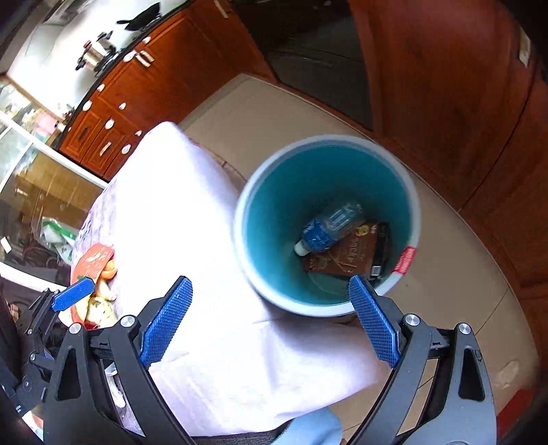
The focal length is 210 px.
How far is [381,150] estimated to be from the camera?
0.22 meters

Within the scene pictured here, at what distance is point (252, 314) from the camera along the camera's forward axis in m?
0.21

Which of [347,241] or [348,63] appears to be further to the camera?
[348,63]

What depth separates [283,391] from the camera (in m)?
0.15

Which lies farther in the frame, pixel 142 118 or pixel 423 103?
pixel 142 118

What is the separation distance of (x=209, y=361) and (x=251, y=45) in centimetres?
110.6

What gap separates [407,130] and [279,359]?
0.57 meters

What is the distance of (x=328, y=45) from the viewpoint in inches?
15.75

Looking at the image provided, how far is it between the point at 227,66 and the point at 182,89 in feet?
1.13

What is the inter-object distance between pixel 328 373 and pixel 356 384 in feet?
0.15

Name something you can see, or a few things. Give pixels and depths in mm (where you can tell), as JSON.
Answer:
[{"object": "water bottle", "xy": [329, 228]}, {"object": "brown snack box", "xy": [349, 253], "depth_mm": 351}, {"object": "bin", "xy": [308, 171], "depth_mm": 317}]

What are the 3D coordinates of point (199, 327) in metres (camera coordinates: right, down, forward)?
(-0.072, 0.107, 0.184)

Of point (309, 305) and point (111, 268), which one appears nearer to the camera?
point (309, 305)

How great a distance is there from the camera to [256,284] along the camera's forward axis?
0.23 metres

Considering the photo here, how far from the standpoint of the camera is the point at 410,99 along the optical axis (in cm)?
33.0

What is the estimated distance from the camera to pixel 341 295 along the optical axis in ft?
1.29

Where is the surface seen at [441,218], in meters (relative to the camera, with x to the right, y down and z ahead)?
(0.526, -0.010, 0.496)

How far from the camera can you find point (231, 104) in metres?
1.15
